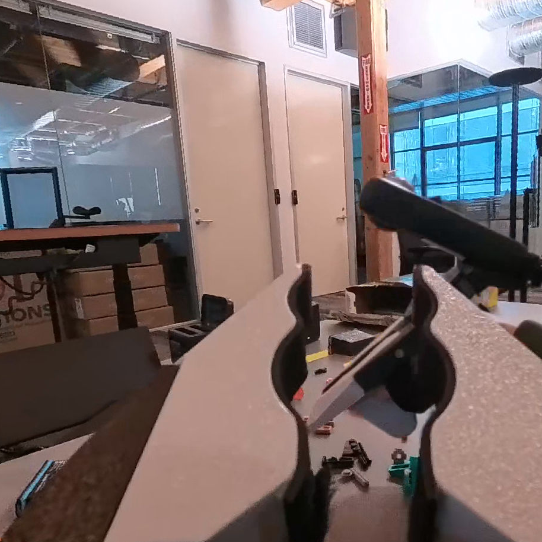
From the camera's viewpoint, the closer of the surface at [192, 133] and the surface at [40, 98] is the surface at [40, 98].
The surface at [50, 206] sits 248 cm from the camera.
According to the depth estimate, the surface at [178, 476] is 7 cm from the camera.
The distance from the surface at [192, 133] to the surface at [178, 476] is 471 cm.
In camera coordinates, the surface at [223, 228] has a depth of 480 cm.
